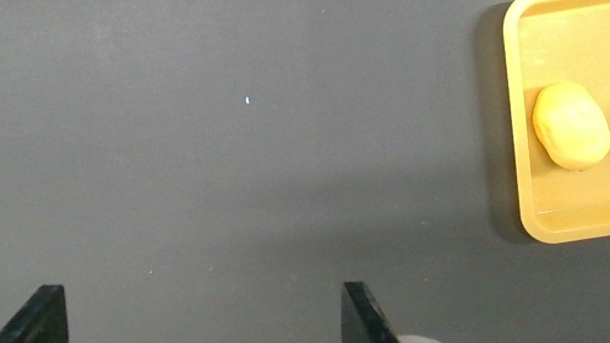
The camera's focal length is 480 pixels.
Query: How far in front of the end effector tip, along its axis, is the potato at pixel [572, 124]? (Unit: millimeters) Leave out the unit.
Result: 283
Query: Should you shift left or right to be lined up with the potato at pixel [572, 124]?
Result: right
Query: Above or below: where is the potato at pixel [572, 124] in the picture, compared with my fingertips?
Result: above
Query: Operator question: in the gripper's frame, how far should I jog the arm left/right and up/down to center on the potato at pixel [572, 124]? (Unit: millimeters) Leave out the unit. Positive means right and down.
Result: 326, -48
